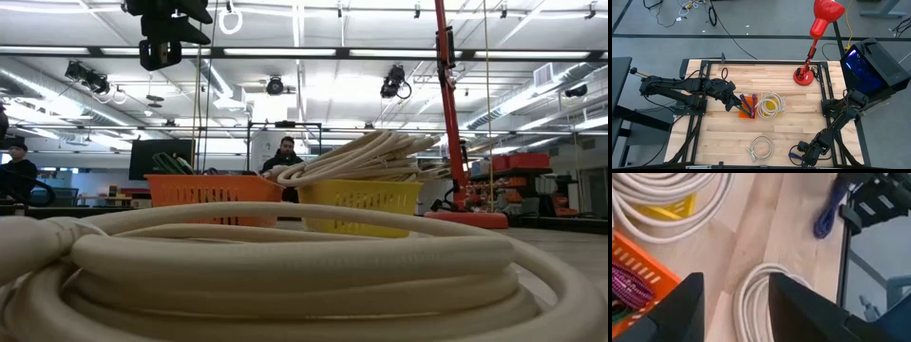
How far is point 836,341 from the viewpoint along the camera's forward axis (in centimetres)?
6.9

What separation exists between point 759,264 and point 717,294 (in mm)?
82

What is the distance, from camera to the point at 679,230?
0.348 m

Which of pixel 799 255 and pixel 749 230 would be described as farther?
pixel 799 255

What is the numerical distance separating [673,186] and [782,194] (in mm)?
257

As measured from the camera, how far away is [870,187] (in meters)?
0.781

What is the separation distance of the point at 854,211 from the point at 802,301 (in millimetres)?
596

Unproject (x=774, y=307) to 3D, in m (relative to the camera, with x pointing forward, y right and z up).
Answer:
(0.103, 0.003, -0.014)

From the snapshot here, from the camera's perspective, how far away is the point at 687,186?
29.0 cm

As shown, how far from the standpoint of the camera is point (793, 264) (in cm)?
49.1

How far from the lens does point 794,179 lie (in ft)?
1.814

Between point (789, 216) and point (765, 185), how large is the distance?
61 mm

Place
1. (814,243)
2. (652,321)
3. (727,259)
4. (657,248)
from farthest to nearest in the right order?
1. (814,243)
2. (727,259)
3. (657,248)
4. (652,321)

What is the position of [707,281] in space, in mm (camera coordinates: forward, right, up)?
(379, -62, -26)

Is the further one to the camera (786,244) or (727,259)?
(786,244)

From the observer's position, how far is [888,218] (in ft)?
2.769

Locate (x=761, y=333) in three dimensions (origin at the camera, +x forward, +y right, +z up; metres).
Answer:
(0.407, -0.001, -0.088)

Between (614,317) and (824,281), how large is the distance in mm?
339

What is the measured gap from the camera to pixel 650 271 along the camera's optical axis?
11.12 inches

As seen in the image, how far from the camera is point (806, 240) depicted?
0.528 m

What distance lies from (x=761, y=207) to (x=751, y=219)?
31 millimetres

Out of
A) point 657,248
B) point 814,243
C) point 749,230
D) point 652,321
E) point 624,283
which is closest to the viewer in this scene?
point 652,321

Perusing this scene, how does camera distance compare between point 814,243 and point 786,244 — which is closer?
point 786,244
